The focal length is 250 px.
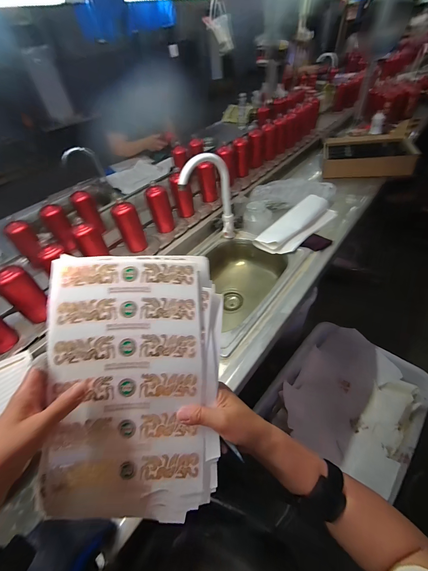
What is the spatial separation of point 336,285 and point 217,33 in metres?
1.59

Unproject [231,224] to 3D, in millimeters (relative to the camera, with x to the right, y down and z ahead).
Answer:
(64, -220, 905)

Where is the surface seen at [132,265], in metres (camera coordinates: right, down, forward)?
(-0.113, -0.028, 0.348)

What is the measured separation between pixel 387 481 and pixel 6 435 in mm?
937

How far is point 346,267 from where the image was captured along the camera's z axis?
1512 mm

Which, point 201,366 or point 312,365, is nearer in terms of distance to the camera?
point 201,366

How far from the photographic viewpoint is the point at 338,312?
5.301ft

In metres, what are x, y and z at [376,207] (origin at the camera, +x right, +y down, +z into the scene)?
(1.418, -0.676, 2.188)

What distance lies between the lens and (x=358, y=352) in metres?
1.05

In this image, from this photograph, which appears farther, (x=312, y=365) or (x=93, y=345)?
(x=312, y=365)

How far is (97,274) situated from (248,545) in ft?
1.61

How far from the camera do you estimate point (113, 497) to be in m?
0.30

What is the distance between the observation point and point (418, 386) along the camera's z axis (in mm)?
924

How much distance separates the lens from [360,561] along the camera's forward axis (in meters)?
0.29

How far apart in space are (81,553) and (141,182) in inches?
61.47

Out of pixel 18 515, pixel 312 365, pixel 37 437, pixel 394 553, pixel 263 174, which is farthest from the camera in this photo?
pixel 263 174

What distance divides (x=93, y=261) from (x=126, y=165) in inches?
62.84

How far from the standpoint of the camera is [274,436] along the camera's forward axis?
0.32 metres

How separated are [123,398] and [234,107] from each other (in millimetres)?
2535

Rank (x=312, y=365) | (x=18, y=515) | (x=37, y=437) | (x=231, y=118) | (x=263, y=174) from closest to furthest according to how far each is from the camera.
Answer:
(x=37, y=437) → (x=18, y=515) → (x=312, y=365) → (x=263, y=174) → (x=231, y=118)

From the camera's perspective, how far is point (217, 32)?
4.530ft

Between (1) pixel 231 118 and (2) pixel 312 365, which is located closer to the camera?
(2) pixel 312 365

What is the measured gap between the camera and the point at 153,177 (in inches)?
60.53
